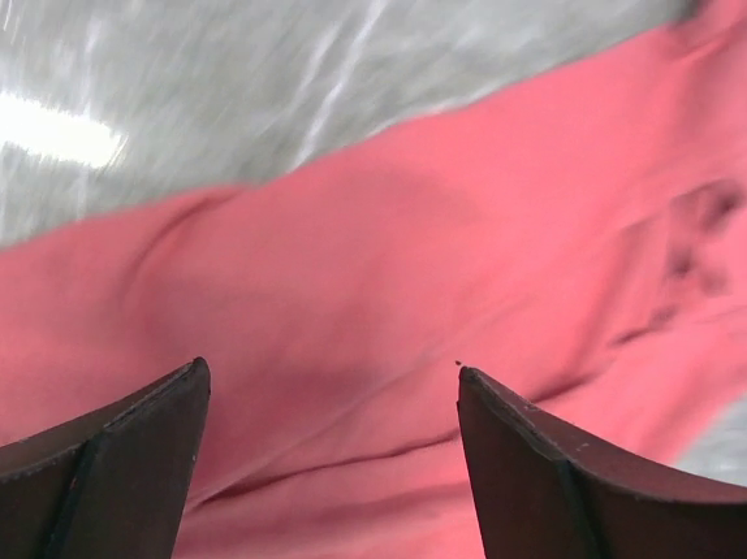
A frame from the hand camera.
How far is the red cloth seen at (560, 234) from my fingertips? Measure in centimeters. 18.1 cm
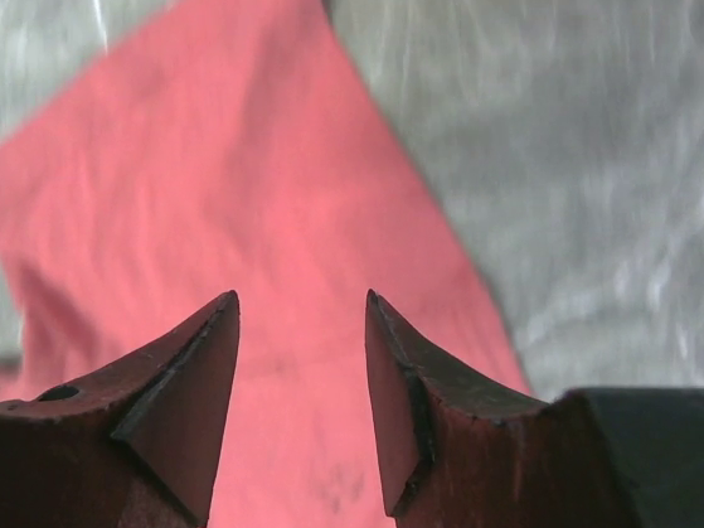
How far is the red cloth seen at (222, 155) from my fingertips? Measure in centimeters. 9.1 cm
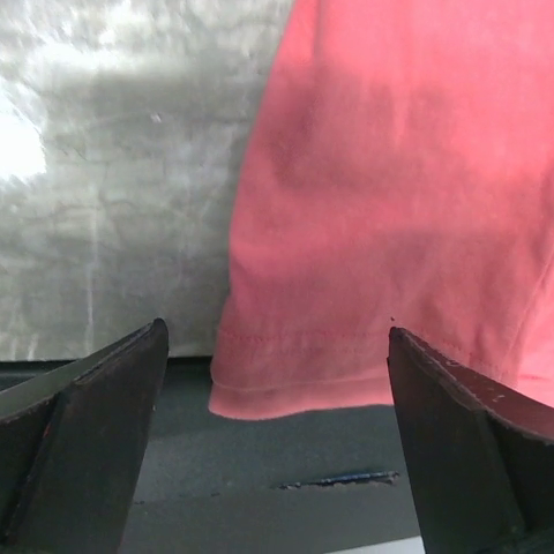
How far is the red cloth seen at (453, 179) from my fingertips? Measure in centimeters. 8.0 cm
